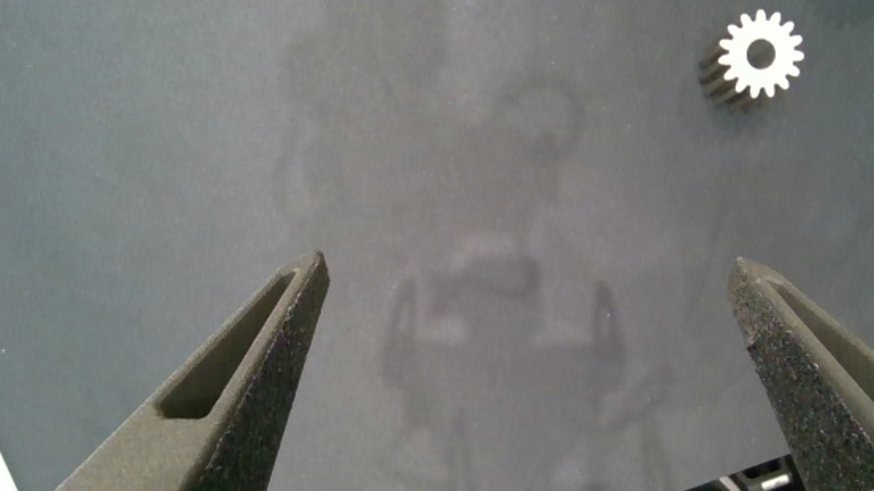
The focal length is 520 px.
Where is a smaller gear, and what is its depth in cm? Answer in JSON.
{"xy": [747, 69], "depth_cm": 25.6}
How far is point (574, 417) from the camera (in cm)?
29.5
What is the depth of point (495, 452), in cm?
29.6
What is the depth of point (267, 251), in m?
0.285
